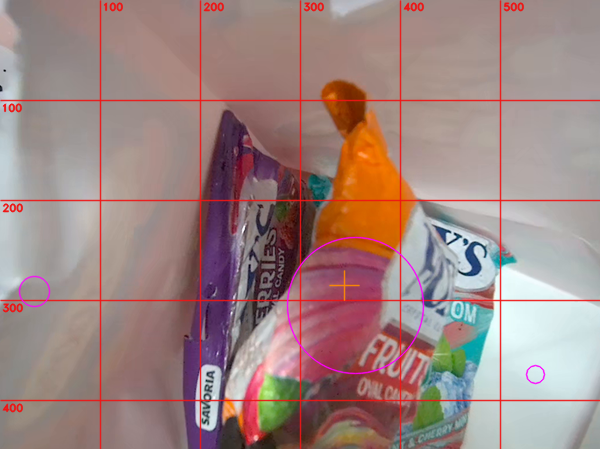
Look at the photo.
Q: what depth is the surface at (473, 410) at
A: 10.6 inches
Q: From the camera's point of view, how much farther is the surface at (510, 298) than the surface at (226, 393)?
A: 6.5 inches
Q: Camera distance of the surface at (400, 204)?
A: 3.6 inches
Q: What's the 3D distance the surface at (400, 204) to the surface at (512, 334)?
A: 8.2 inches
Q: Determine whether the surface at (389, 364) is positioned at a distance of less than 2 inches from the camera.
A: No
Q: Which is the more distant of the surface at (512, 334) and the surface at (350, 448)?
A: The surface at (512, 334)
